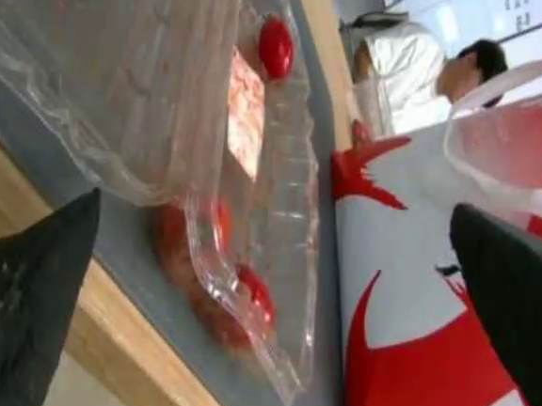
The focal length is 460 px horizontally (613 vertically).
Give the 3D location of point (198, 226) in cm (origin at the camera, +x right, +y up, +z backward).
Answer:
(-2.2, -0.5, -13.7)

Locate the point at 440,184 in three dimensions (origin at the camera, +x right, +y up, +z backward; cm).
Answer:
(13.8, 1.1, -38.6)

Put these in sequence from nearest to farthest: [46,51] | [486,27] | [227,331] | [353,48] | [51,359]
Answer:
[51,359] → [46,51] → [227,331] → [353,48] → [486,27]

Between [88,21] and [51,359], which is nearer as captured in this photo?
[51,359]

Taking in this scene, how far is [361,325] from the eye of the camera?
380 mm

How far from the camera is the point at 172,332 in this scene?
0.525 ft

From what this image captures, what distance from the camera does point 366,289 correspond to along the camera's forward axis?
0.39 metres

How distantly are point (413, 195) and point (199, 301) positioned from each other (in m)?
0.28

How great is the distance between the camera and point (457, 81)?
2273mm

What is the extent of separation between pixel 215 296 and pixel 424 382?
0.770ft

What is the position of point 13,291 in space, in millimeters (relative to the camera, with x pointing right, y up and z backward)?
(-48, -12, -82)

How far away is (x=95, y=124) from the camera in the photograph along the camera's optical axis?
0.14 metres

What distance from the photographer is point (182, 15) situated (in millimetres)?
199

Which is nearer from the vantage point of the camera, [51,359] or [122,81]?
[51,359]

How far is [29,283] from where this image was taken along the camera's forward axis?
0.284 ft

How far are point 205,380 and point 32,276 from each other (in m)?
0.10

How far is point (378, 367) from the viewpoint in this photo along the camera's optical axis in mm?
352

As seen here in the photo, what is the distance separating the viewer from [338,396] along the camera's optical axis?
0.36 meters

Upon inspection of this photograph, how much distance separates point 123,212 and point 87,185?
0.02 m

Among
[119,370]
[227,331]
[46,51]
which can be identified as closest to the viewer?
[46,51]

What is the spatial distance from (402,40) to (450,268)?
196.4cm

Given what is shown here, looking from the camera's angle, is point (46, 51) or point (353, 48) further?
point (353, 48)

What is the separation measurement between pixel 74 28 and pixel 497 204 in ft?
0.94
